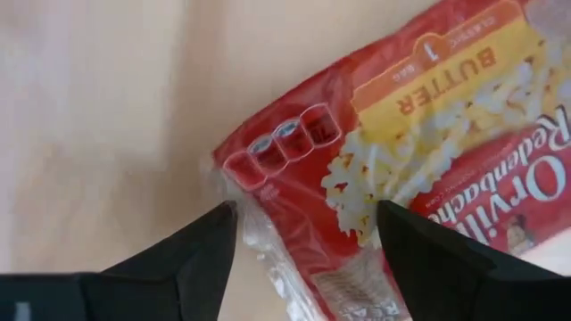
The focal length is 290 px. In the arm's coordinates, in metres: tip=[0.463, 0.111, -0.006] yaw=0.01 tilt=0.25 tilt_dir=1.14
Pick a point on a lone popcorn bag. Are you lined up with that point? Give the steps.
Lone popcorn bag: at (419, 152)
Where the gripper would land: (311, 210)
Gap right in the picture ~ 0.037 m
Gap up in the picture ~ 0.023 m
Picture right, in the arm's axes = (cos(yaw), sin(yaw)) = (cos(0.01), sin(0.01)) = (1.000, 0.010)
Picture up, in the arm's axes = (-sin(yaw), cos(yaw)) = (-0.010, 1.000)
Move = gap right * picture right + gap up * picture up = 0.037 * (1.000, 0.010) + 0.023 * (-0.010, 1.000) = (0.037, 0.023) m
New position = tip + move = (0.463, 0.111) + (0.037, 0.023) = (0.500, 0.134) m
Distance to move = sqrt(0.037**2 + 0.023**2) = 0.044 m
Lined up (within 0.02 m)? 0.044 >= 0.02, so no
